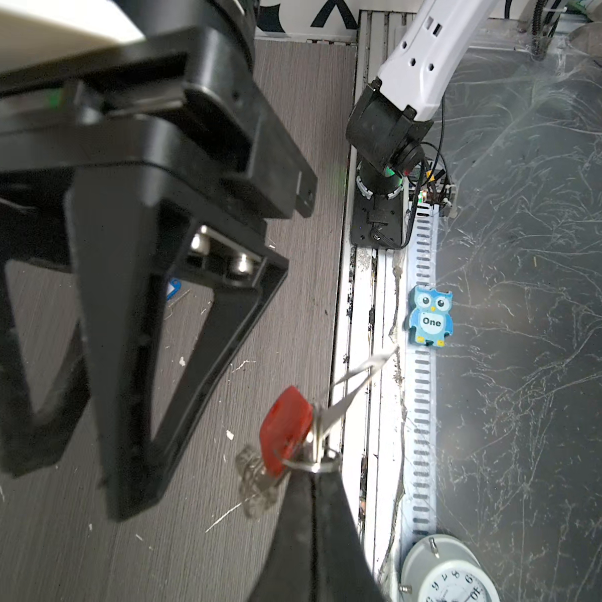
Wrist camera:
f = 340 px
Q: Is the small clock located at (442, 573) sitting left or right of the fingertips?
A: I'm going with right.
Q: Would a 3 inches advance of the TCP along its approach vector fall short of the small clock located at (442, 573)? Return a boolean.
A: true
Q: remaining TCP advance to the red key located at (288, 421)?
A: About 15 millimeters.
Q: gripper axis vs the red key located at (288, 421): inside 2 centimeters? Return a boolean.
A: true
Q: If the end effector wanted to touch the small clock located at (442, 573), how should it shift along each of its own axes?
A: You'd move 126 millimeters to the right, 285 millimeters down and 110 millimeters forward.
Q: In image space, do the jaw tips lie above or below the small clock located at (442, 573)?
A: The jaw tips appear above the small clock located at (442, 573) in the camera image.
